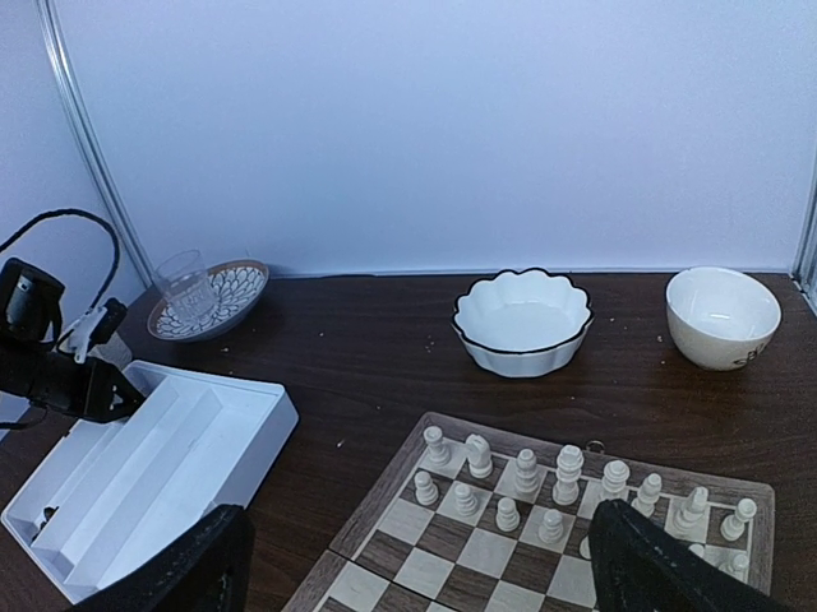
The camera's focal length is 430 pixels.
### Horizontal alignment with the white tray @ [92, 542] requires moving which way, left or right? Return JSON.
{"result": "left"}

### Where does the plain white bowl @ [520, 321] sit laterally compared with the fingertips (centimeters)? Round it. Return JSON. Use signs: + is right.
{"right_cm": 11}

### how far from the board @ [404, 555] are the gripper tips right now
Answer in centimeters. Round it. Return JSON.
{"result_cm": 19}

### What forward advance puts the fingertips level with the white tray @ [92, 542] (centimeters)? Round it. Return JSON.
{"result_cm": 10}

